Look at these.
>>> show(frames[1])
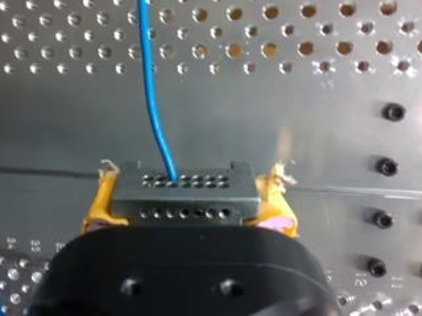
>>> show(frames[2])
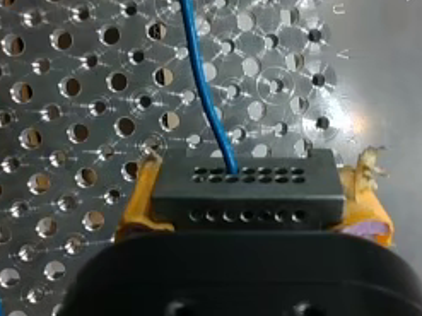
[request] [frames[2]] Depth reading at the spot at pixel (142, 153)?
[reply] Approximately 9.2 in.
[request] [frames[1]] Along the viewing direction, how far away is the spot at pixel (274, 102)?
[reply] 9.2 in, roughly.
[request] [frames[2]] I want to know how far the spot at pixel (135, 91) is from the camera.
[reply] Depth: 9.1 in.
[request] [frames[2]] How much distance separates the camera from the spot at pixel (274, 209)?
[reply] Looks like 4.5 in.
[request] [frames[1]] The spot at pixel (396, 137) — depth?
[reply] Approximately 8.9 in.
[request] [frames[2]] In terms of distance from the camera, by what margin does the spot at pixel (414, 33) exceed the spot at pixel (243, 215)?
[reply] Around 4.6 in deeper.
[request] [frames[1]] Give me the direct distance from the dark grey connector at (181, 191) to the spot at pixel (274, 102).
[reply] Close to 5.2 in.
